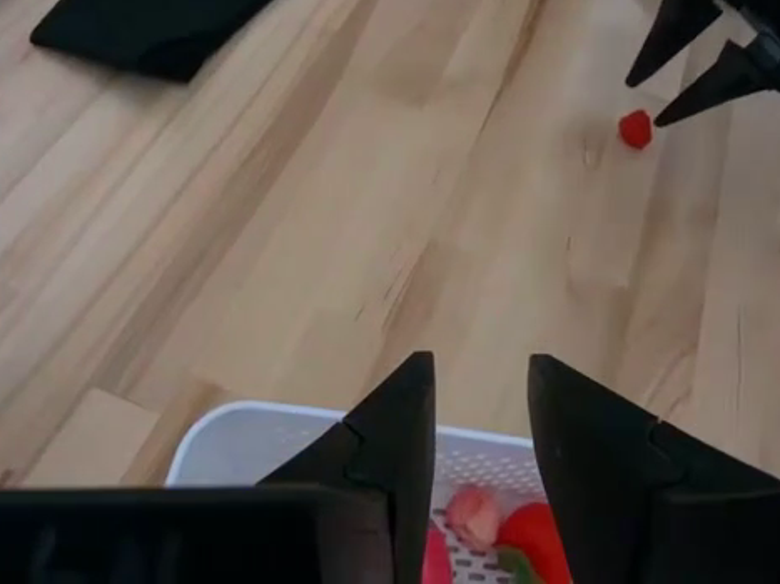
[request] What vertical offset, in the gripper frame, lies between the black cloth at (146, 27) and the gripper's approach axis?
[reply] 101 mm up
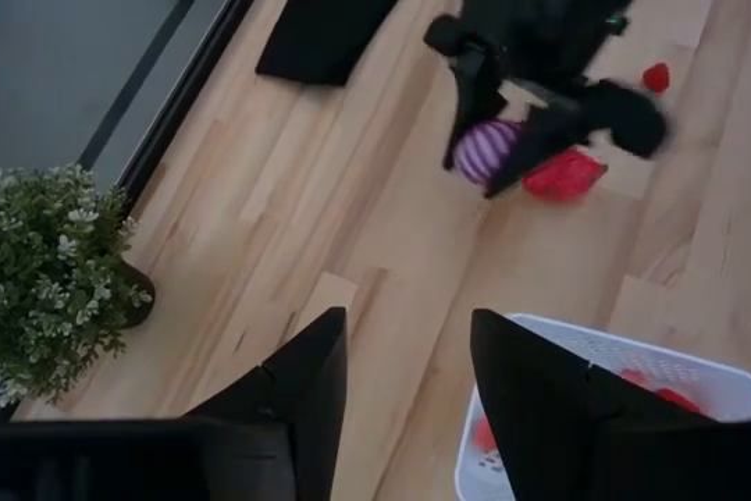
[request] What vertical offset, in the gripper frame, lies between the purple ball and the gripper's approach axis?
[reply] 21 mm up
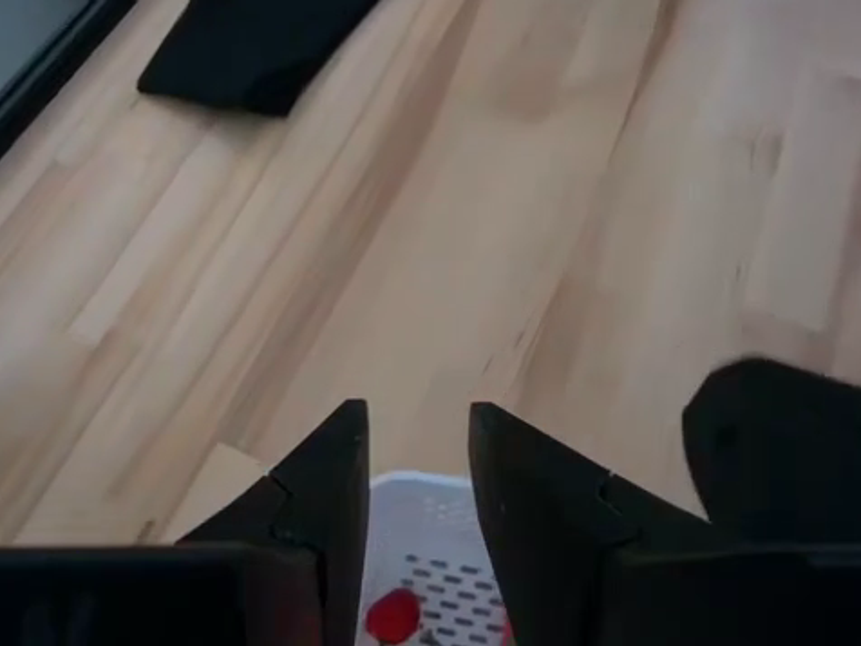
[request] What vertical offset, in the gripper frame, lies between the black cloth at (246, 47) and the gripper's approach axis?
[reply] 103 mm up
